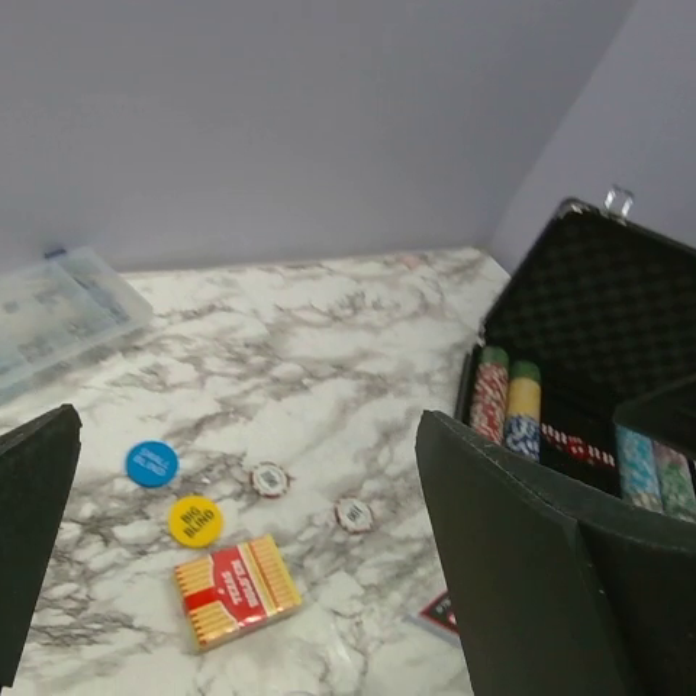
Projected onto the approach axis, the distance from the fingertips to the blue disc comes to 18.8cm.
Seen from the wrist camera, the blue disc is offset from the fingertips by 10.6cm to the left.
